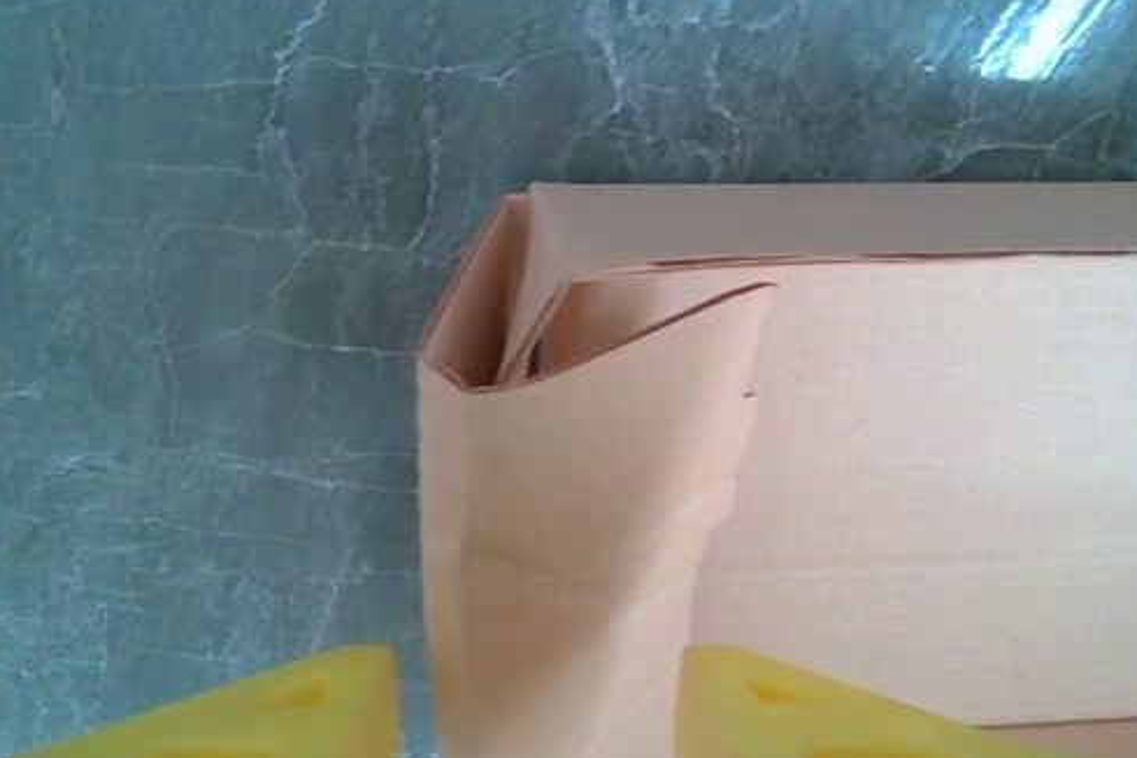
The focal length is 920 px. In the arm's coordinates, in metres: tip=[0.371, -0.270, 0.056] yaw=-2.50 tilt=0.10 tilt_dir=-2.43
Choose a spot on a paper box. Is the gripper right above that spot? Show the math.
Paper box: at (931, 447)
Spot straight below the gripper: (535, 684)
Error right in the picture ≈ 0.061 m
Error up in the picture ≈ 0.000 m
Picture right, in the arm's axes = (cos(yaw), sin(yaw)) = (cos(-2.50), sin(-2.50)) = (-0.801, -0.598)
Picture up, in the arm's axes = (-sin(yaw), cos(yaw)) = (0.598, -0.801)
Move = error right · picture right + error up · picture up = 0.061 · (-0.801, -0.598) + 0.000 · (0.598, -0.801) = (-0.049, -0.036) m
New position = tip + move = (0.371, -0.270) + (-0.049, -0.036) = (0.322, -0.306) m
Distance to move = √((-0.049)² + (-0.036)²) = 0.061 m
Lined up (within 0.02 m)? 0.061 ≥ 0.02, so no
